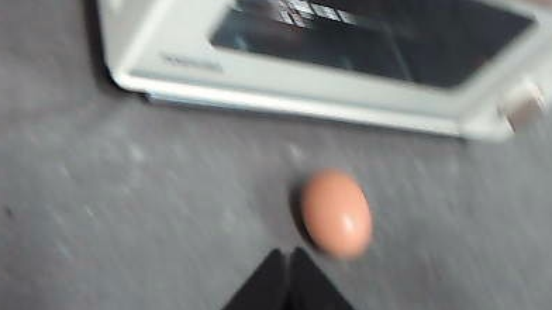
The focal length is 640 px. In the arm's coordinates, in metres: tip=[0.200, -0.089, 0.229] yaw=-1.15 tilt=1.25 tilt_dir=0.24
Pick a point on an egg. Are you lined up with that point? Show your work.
Egg: pixel (335, 214)
Spot straight below the gripper: below the picture
Offset right in the picture ≈ 0.128 m
Offset up in the picture ≈ 0.191 m
Picture right, in the arm's axes = (cos(yaw), sin(yaw)) = (cos(-1.15), sin(-1.15)) = (0.408, -0.913)
Picture up, in the arm's axes = (-sin(yaw), cos(yaw)) = (0.913, 0.408)
Move = offset right × picture right + offset up × picture up = 0.128 × (0.408, -0.913) + 0.191 × (0.913, 0.408) = (0.227, -0.039) m
New position = tip + move = (0.200, -0.089) + (0.227, -0.039) = (0.427, -0.128) m
Distance to move = √(0.227² + (-0.039)²) = 0.230 m
Lined up (within 0.02 m)? 0.230 ≥ 0.02, so no
